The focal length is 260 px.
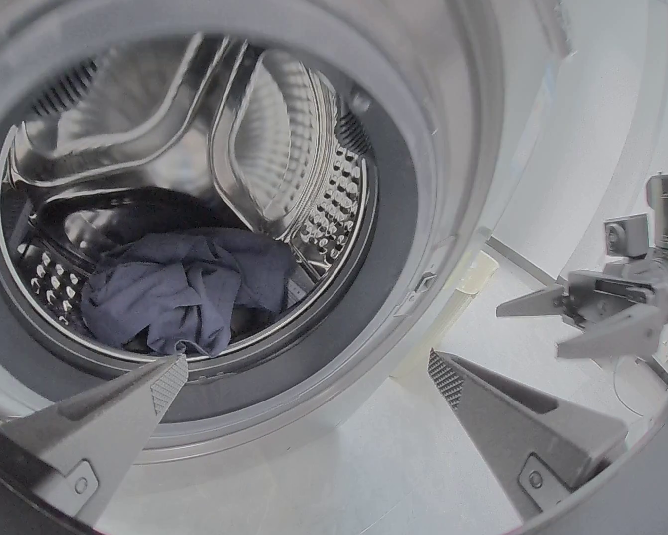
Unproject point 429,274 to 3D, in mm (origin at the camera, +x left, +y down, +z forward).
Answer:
(-92, 8, 247)

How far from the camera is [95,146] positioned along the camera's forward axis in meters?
0.214

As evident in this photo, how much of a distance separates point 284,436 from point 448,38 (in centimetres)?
45.4

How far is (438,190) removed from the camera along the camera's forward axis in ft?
0.537

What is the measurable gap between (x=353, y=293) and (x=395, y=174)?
0.452ft

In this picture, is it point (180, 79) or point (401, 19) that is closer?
point (401, 19)

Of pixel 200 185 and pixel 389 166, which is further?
pixel 200 185

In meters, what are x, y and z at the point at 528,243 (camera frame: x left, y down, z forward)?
(-1.704, -0.152, 1.989)

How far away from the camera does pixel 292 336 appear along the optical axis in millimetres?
294

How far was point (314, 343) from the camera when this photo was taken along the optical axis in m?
0.283

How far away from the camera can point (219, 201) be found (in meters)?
0.358

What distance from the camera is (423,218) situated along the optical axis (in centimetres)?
17.1

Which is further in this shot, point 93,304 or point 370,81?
point 93,304

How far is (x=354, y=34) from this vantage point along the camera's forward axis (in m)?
0.066

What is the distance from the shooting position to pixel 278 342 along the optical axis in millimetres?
290

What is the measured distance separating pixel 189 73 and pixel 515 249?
2.597 meters

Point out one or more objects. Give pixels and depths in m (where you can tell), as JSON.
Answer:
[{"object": "dark clothes", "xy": [173, 294], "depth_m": 0.263}, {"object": "steel drum", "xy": [274, 133]}]

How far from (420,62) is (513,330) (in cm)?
144.9
